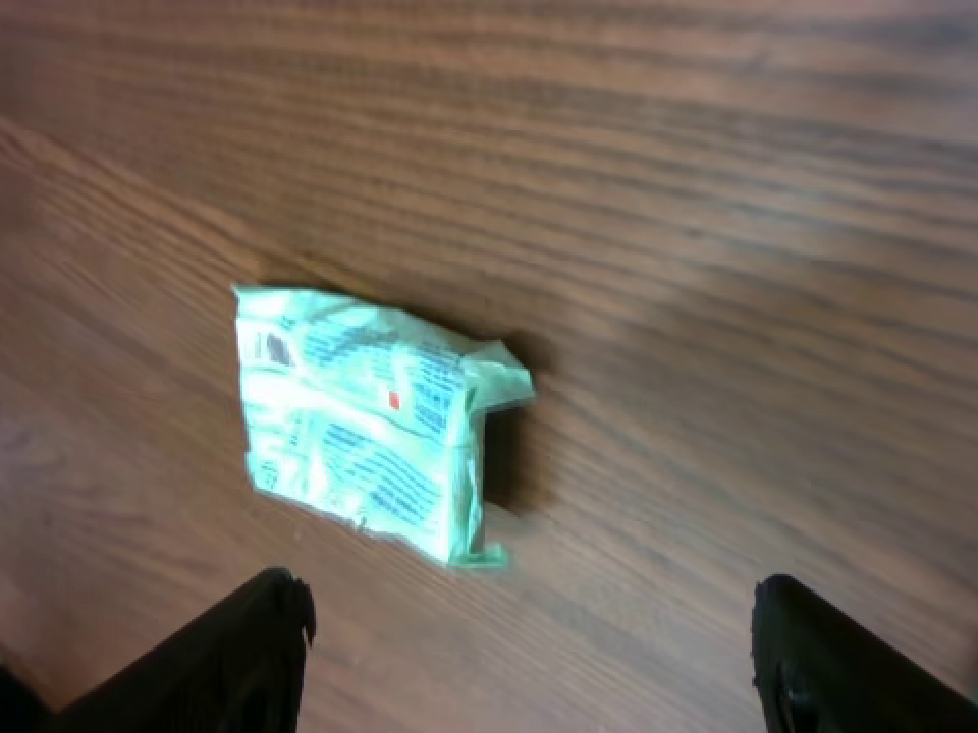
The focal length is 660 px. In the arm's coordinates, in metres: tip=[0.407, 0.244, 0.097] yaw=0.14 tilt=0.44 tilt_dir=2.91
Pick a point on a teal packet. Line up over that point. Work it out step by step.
Teal packet: at (371, 387)
Going straight down, the gripper lands at: (694, 398)
Offset right in the picture ≈ -0.091 m
Offset up in the picture ≈ -0.002 m
Picture right, in the arm's axes = (cos(yaw), sin(yaw)) = (cos(0.14), sin(0.14)) = (0.990, 0.140)
Picture up, in the arm's axes = (-sin(yaw), cos(yaw)) = (-0.140, 0.990)
Move = offset right * picture right + offset up * picture up = -0.091 * (0.990, 0.140) + (-0.002) * (-0.140, 0.990) = (-0.090, -0.015) m
Goal = tip + move = (0.407, 0.244) + (-0.090, -0.015) = (0.317, 0.229) m
Length of the move = sqrt((-0.090)^2 + (-0.015)^2) = 0.091 m
Lined up to begin with (within 0.02 m)? 0.091 >= 0.02, so no
